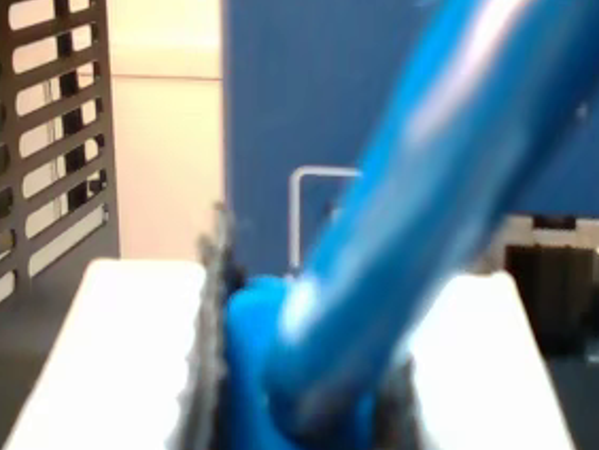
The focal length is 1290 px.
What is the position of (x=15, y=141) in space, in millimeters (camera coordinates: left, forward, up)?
(96, 446, 28)

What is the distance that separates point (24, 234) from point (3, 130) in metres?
0.041

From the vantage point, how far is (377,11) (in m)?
0.108

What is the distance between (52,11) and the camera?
0.474 metres

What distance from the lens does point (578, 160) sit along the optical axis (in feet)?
0.354

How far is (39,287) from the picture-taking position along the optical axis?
0.470 metres

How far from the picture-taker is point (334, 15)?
4.26 inches

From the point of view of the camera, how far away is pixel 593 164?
0.353 ft

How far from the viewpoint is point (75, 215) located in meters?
0.503

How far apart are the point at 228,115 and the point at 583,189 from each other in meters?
0.031

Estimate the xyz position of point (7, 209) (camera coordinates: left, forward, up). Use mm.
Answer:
(98, 442, 5)

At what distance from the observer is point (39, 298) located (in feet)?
1.544

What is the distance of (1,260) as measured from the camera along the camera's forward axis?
0.437 metres

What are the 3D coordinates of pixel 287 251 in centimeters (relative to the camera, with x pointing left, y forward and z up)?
(0.1, 11.4, -0.2)
